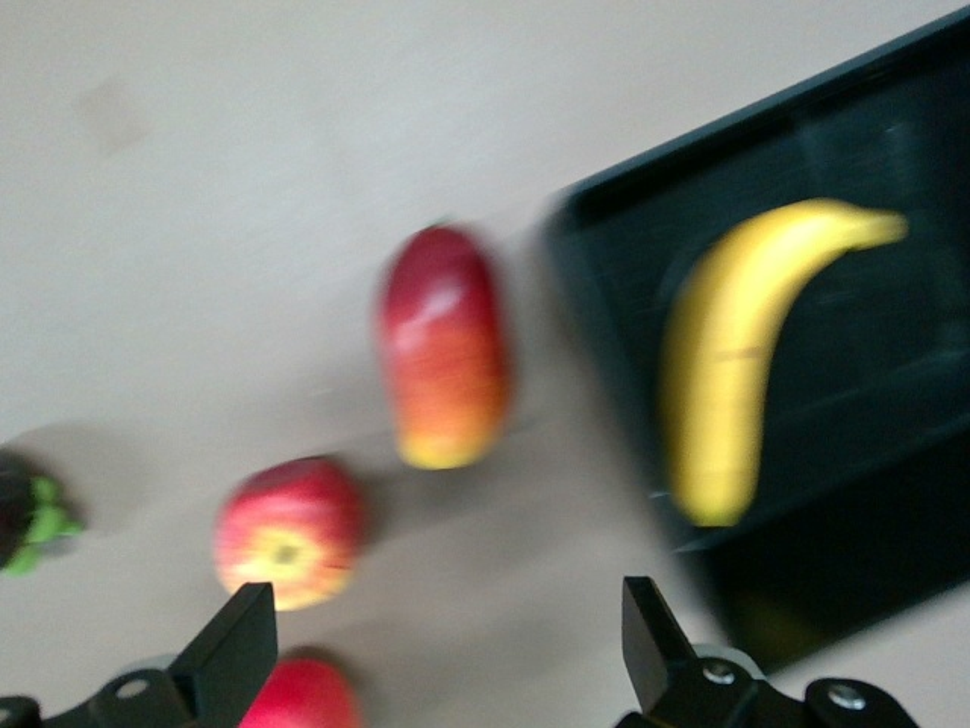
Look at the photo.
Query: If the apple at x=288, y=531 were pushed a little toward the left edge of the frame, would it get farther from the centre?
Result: yes
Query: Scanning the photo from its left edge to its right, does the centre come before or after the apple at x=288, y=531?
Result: after
